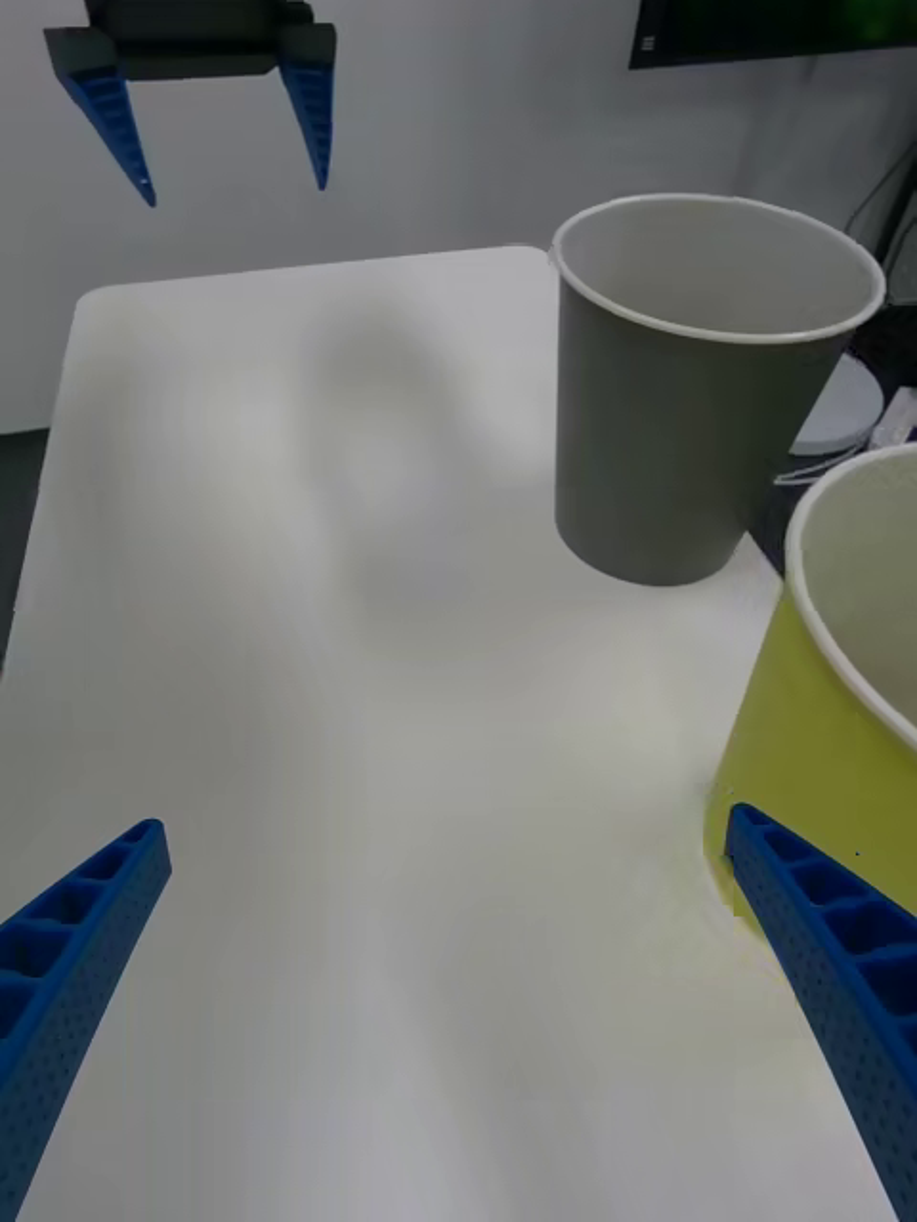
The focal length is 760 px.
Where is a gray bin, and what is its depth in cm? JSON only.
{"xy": [682, 363], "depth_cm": 43.3}
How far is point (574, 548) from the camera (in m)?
0.628
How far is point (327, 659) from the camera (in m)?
0.554
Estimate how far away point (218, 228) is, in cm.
170.2
